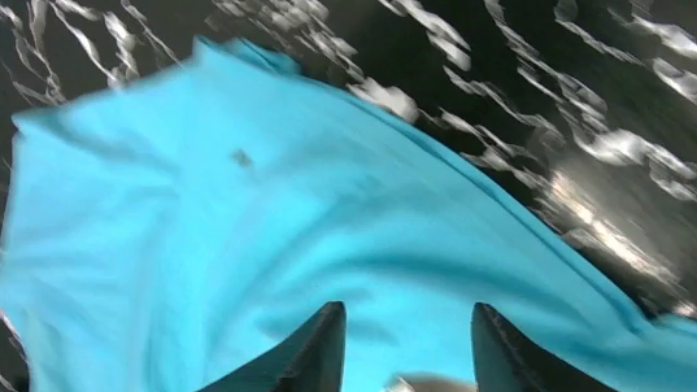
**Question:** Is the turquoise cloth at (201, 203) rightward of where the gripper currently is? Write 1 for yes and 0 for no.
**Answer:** 0

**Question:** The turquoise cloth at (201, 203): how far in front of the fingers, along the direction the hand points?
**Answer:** 17.6 centimeters.

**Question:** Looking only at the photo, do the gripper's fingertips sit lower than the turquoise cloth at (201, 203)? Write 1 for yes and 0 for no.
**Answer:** 1.

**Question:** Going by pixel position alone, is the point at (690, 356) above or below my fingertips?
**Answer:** Below.

